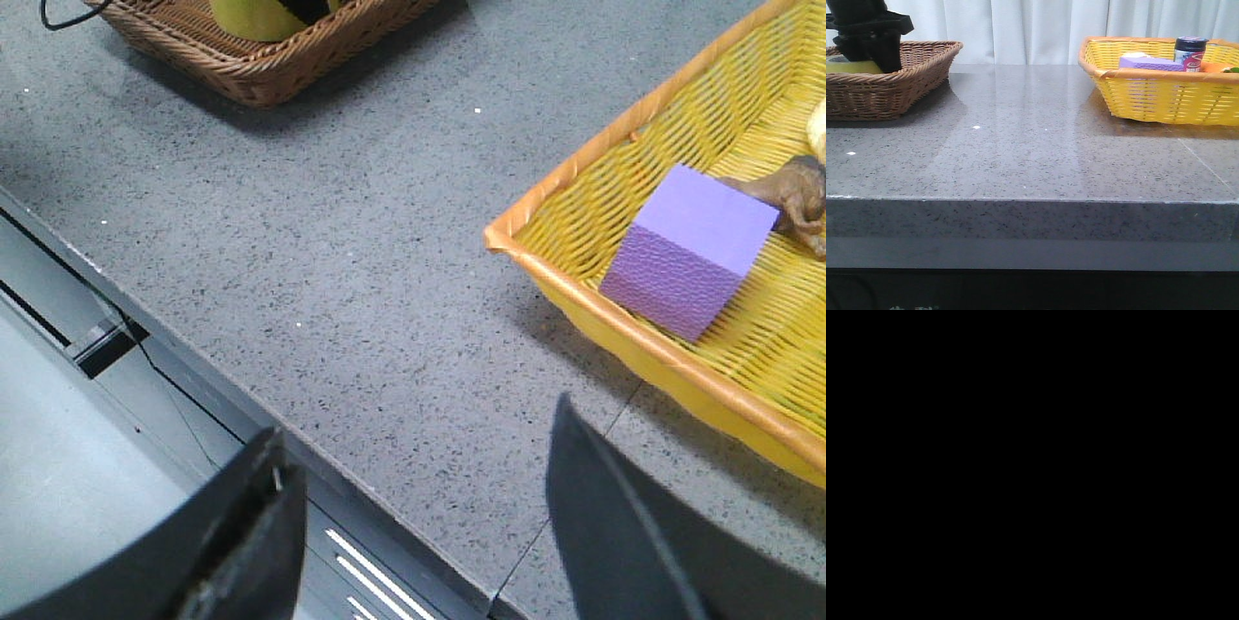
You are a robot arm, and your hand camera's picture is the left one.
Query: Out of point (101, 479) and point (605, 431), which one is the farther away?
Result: point (101, 479)
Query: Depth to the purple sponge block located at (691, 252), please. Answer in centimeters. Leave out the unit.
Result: 31.6
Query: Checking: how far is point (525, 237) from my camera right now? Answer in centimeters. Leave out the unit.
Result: 33.7
